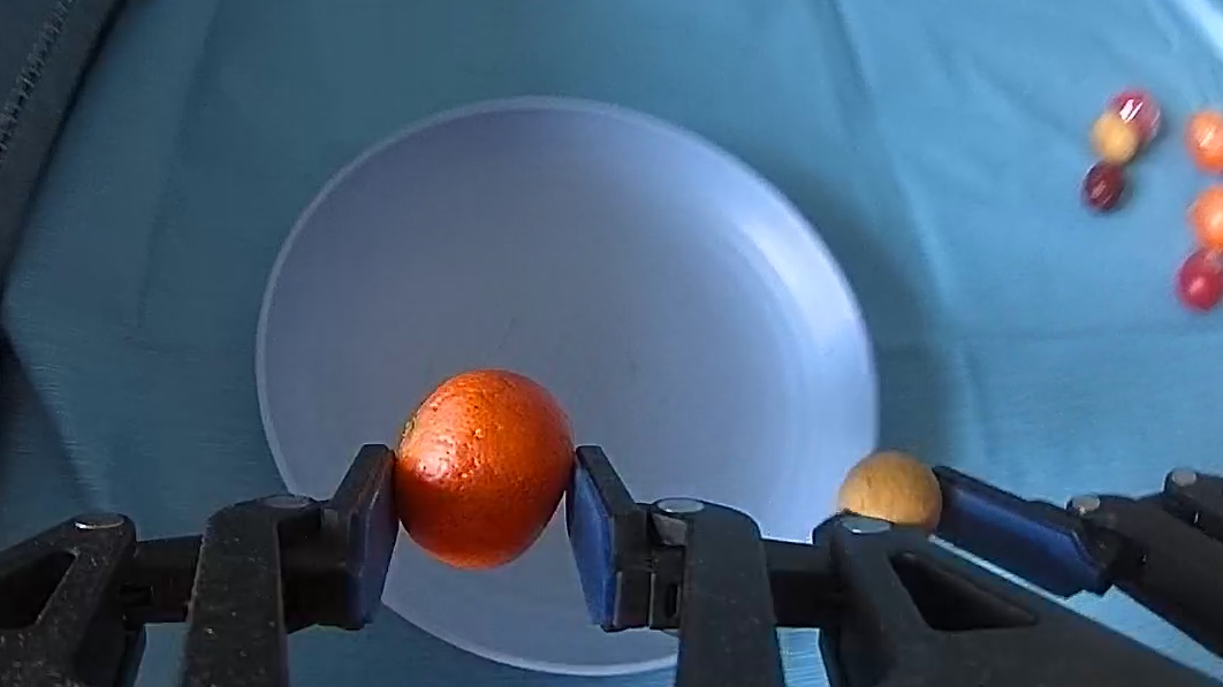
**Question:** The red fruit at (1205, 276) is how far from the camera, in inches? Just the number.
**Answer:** 12.5

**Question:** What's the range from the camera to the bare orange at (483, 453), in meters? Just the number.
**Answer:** 0.132

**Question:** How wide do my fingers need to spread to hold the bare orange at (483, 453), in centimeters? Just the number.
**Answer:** 2.8

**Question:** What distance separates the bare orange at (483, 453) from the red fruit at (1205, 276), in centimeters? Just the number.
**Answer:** 40.4

